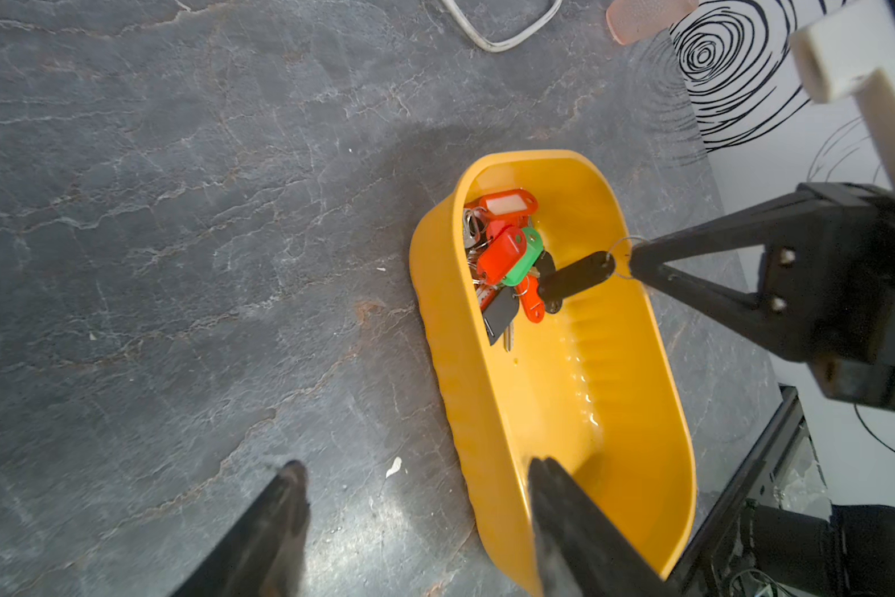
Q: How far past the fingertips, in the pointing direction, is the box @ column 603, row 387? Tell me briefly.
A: Close to 6.3 inches.
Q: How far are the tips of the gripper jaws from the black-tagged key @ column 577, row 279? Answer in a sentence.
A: The black-tagged key @ column 577, row 279 is 8.2 inches away.
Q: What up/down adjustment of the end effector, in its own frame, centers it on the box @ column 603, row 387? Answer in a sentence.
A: The gripper should go 5.1 inches down.
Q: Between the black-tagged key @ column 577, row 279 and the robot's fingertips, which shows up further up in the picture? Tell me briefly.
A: In the picture, the black-tagged key @ column 577, row 279 appears further up.
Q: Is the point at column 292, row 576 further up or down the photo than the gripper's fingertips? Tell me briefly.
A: In the photo, the point at column 292, row 576 appears further down.
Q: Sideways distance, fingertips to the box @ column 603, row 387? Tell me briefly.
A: Looks like 5.6 inches to the right.
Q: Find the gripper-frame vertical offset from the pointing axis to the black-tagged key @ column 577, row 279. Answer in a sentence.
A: It's 1.8 inches down in the gripper's frame.
